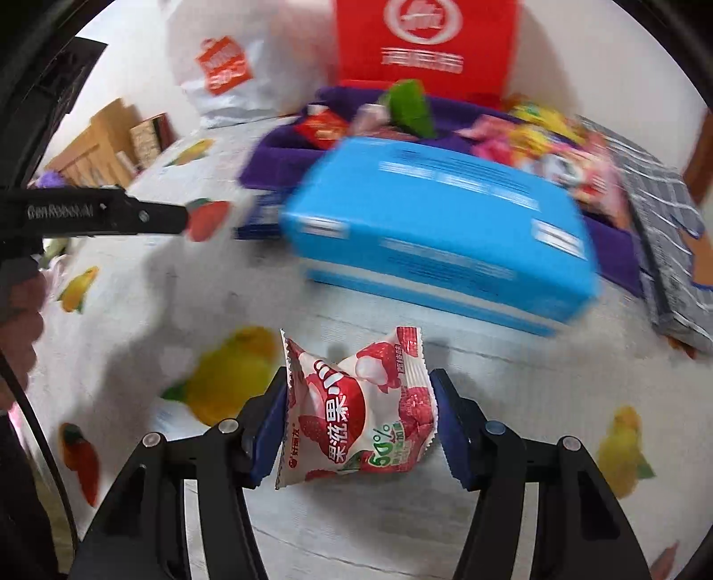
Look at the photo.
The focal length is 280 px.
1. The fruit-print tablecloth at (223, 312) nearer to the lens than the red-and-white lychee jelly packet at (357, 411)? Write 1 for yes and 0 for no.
0
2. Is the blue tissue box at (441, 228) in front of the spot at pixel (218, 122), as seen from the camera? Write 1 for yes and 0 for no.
1
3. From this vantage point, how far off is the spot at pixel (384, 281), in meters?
0.142 meters
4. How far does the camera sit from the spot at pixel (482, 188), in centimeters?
11.8 centimeters
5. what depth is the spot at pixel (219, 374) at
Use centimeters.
13.3 centimeters
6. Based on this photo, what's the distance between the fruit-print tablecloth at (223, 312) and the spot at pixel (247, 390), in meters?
0.054 meters
